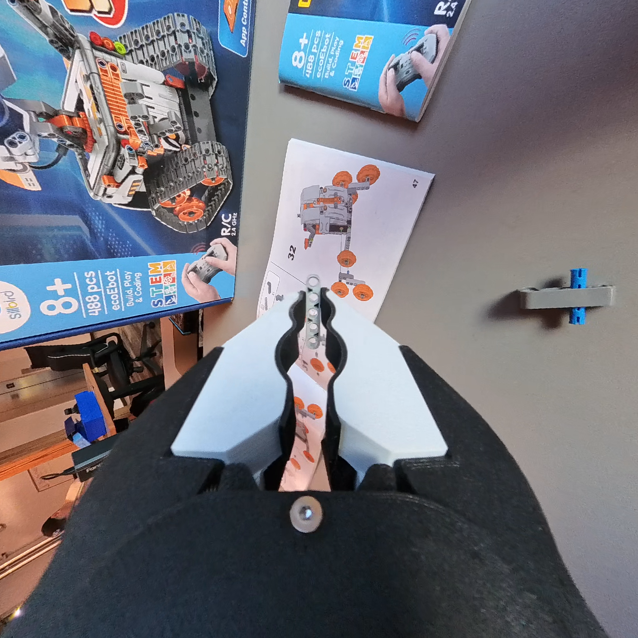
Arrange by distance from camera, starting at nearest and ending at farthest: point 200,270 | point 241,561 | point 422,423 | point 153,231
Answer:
point 241,561 < point 422,423 < point 153,231 < point 200,270

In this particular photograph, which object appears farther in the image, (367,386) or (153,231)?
(153,231)

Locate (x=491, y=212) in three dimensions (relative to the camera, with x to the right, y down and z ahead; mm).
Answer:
(87, -53, 142)

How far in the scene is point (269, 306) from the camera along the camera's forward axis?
0.912 feet

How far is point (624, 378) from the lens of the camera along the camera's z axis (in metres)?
0.122

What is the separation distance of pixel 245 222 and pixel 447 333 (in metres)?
0.220

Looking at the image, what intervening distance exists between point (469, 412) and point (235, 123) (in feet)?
0.914

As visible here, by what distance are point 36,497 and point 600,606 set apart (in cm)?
740.6

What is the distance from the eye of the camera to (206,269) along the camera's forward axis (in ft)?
0.950

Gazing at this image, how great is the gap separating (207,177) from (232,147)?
3.5 centimetres

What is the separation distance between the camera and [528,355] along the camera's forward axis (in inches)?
5.68

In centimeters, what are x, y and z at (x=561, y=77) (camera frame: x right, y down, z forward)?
(9.9, -9.8, 11.5)

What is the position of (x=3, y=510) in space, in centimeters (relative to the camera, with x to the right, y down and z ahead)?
(-513.0, 312.4, 449.9)

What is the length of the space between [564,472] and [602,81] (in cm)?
17.3

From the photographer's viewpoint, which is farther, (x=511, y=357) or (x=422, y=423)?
(x=511, y=357)

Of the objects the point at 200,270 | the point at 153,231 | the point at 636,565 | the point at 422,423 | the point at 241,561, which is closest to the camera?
the point at 241,561

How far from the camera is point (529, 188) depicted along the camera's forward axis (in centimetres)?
13.0

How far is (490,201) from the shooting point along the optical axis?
14.1cm

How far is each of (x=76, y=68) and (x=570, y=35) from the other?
250mm

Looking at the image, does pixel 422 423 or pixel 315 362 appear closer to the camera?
pixel 422 423

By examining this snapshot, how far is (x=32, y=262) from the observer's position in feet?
0.626

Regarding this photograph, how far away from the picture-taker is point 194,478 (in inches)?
2.32

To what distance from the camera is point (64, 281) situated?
209 millimetres
